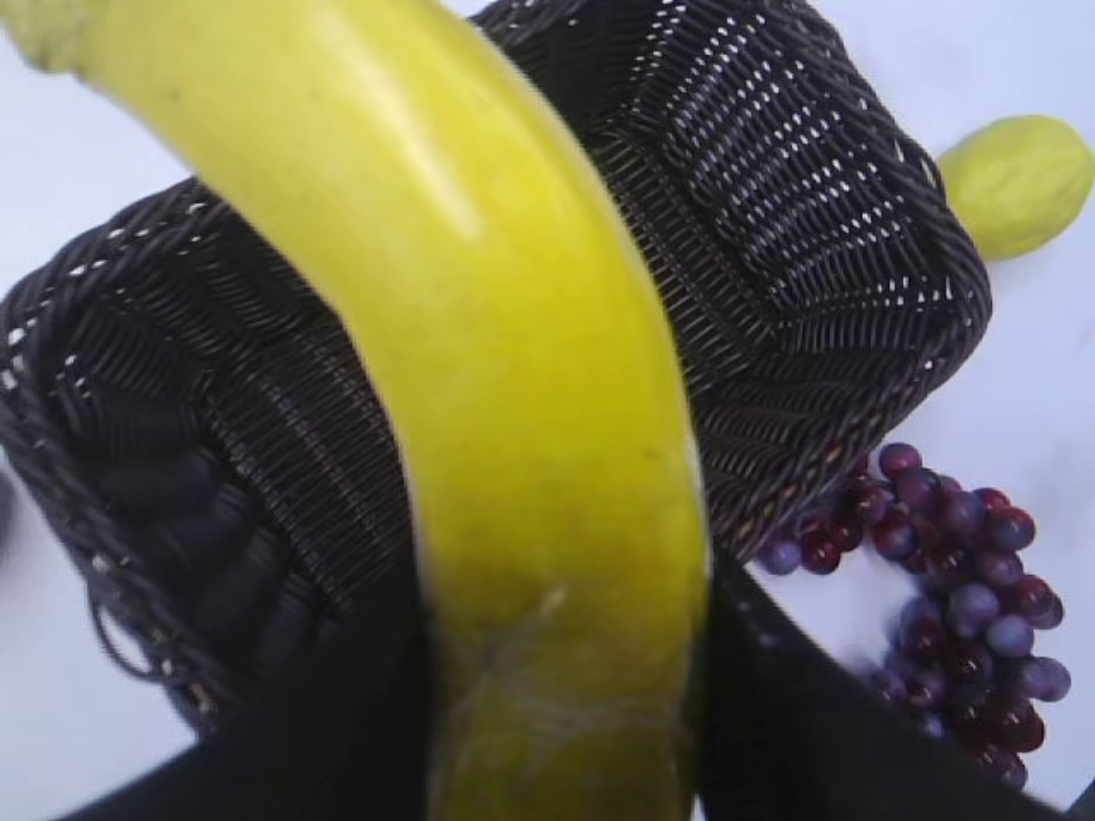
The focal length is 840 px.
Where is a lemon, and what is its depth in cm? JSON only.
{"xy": [1018, 182], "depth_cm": 36.4}
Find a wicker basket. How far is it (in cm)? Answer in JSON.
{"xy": [839, 308], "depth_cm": 35.0}
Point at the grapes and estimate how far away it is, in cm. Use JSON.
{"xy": [958, 599], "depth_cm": 36.1}
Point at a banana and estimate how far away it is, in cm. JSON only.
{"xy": [515, 394], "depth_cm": 8.4}
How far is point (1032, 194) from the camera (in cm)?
36.3
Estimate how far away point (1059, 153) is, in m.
0.365
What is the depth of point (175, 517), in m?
0.283
